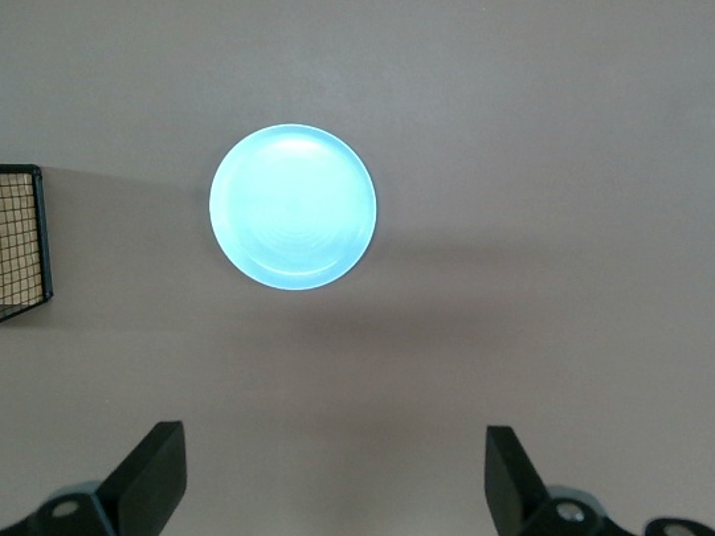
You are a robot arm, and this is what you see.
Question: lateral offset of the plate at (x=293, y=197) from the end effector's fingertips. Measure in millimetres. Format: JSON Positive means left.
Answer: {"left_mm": 78}

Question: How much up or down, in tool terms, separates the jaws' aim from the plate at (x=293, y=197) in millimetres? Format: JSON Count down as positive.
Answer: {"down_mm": -72}

